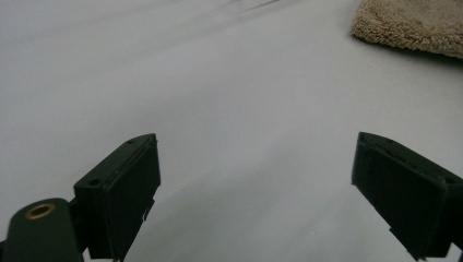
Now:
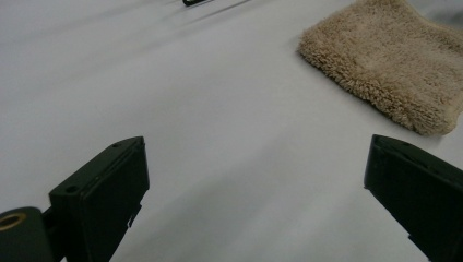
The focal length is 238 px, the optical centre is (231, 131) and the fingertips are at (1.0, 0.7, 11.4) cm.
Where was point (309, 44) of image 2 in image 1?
[367, 25]
